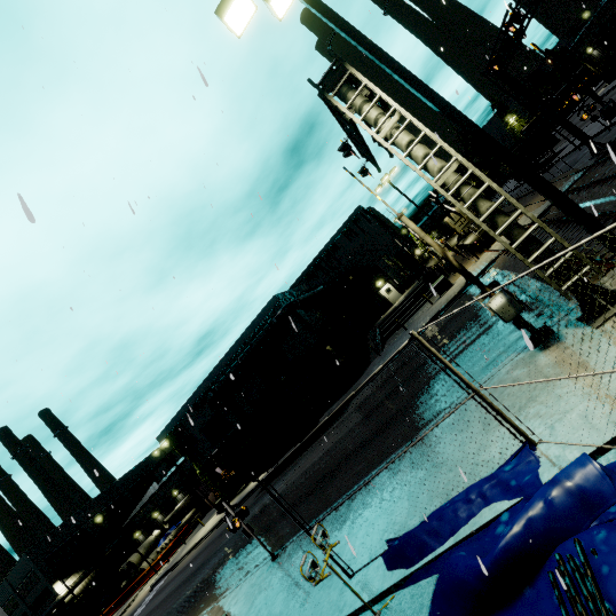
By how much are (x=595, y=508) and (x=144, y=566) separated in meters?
59.6

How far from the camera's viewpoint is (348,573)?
8.64 metres

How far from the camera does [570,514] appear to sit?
511 centimetres

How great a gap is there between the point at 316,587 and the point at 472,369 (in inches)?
334

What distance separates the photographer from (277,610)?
10.4m

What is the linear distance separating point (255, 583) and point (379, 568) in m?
7.97

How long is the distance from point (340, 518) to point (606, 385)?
28.2 ft

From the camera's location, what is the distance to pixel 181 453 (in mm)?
40335

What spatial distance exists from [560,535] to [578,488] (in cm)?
68

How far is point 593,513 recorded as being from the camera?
5003 mm

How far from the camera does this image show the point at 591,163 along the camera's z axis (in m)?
22.6

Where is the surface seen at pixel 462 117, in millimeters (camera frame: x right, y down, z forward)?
(2570, -3187, 6141)

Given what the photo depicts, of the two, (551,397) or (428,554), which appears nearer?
(428,554)

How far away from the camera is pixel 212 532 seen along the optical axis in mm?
34759

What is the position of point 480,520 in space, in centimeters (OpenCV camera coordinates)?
(308, 380, 666)

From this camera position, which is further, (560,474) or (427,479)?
(427,479)

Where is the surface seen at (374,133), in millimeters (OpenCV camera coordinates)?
(1629, -4258, 8922)

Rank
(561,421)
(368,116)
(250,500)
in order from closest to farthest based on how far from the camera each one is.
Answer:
(561,421) < (368,116) < (250,500)

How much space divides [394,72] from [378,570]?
988 cm

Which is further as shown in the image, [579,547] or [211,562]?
[211,562]

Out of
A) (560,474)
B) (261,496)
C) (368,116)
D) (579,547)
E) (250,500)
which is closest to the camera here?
(579,547)

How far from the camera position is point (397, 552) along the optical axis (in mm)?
7585

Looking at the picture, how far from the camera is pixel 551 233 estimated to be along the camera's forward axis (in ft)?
27.0
